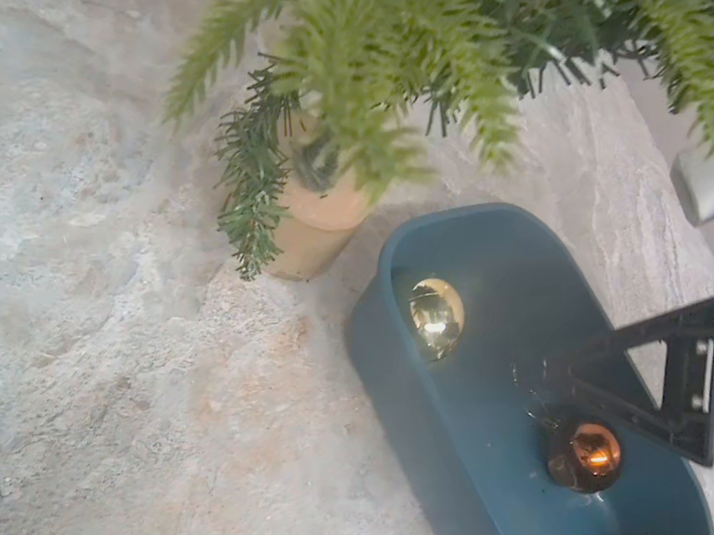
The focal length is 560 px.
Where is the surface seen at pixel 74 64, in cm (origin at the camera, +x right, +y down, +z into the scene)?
(-15.7, -10.2, 34.3)

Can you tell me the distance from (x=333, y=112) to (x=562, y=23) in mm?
99

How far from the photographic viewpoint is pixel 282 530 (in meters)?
0.26

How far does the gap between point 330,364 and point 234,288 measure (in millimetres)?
67

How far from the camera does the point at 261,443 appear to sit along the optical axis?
0.28 meters

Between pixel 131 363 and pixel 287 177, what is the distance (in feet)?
0.38

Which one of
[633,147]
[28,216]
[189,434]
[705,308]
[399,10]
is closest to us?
[399,10]

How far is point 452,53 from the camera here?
14.1 cm

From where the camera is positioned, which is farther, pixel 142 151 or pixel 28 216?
pixel 142 151

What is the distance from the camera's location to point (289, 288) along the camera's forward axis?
0.33 m

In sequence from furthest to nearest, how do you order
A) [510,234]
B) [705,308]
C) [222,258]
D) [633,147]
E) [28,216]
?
[633,147]
[510,234]
[222,258]
[28,216]
[705,308]

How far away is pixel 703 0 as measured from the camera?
15.8cm

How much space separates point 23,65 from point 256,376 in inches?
7.82

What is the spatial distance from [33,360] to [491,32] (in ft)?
0.73

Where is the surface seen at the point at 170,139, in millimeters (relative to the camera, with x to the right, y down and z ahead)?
(-108, -66, 347)

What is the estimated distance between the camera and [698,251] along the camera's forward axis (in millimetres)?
608

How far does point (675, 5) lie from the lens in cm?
15.8

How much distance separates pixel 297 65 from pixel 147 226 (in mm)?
221

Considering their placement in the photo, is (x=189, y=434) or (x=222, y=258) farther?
(x=222, y=258)

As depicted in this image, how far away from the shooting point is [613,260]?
51.8 cm

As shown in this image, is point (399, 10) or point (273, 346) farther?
point (273, 346)

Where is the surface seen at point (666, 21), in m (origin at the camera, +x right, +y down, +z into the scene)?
(0.082, -0.059, 0.157)

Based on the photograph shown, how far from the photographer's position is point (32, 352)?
25.1 centimetres
